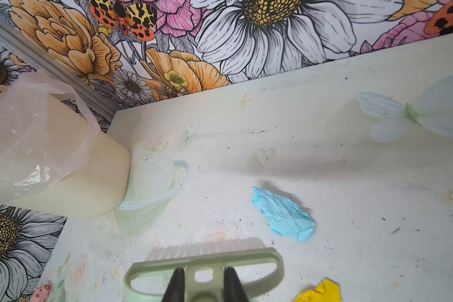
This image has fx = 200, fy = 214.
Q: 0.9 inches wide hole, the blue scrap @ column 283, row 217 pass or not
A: No
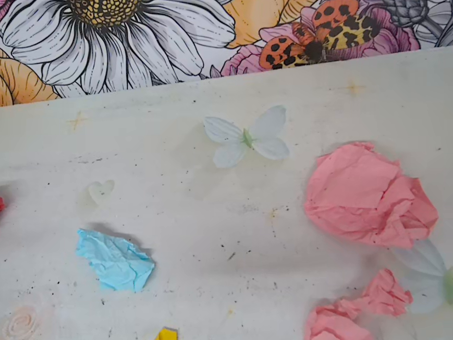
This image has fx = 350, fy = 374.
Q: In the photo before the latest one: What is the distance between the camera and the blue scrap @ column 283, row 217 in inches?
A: Maybe 10.7 inches.
